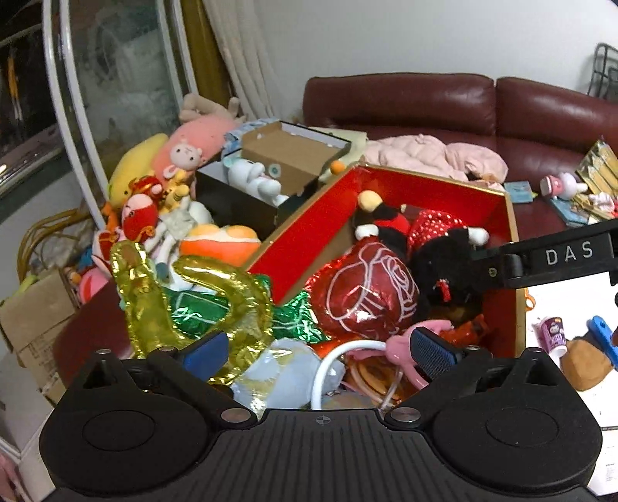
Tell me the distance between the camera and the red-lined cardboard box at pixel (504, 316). 23.5 cm
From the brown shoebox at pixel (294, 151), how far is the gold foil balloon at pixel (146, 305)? 84.1 cm
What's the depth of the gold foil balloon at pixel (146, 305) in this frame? 20.9 cm
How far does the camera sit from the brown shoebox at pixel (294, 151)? 93.6 cm
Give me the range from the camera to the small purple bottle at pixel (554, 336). 34.6 cm
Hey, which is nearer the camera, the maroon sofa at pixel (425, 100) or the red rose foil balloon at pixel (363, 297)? the red rose foil balloon
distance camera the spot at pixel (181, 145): 95.0 cm
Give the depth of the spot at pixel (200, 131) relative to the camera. 104.3 cm
